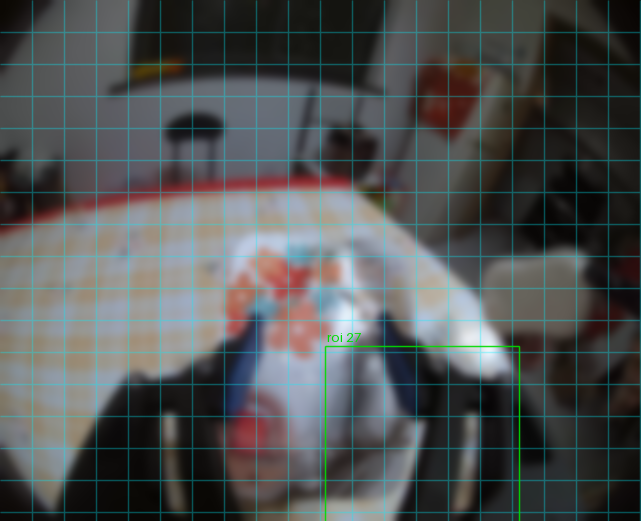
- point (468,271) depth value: 170.7 cm
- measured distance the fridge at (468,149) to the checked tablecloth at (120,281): 165.0 cm
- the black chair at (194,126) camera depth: 76.9 cm
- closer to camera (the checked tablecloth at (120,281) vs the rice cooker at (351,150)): the checked tablecloth
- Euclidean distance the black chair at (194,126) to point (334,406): 100.7 cm
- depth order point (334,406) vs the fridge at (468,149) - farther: the fridge at (468,149)
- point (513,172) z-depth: 195.9 cm
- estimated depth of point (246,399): 10.2 cm
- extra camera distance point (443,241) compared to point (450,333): 157.6 cm
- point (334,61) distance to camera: 119.0 cm
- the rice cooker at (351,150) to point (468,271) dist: 133.8 cm
